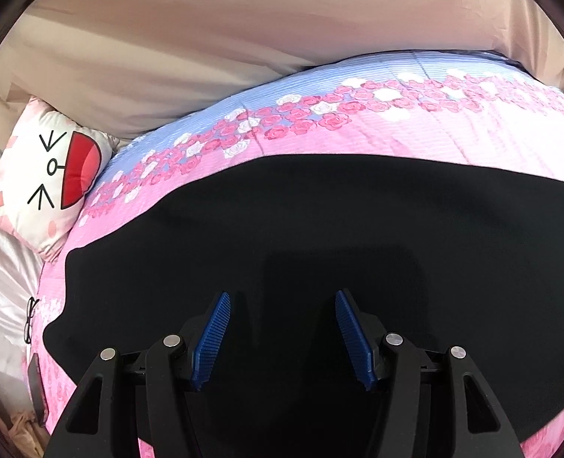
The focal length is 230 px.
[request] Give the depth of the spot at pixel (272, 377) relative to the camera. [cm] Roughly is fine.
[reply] 10 centimeters.
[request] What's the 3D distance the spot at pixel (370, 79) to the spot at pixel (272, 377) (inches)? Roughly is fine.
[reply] 15 inches.
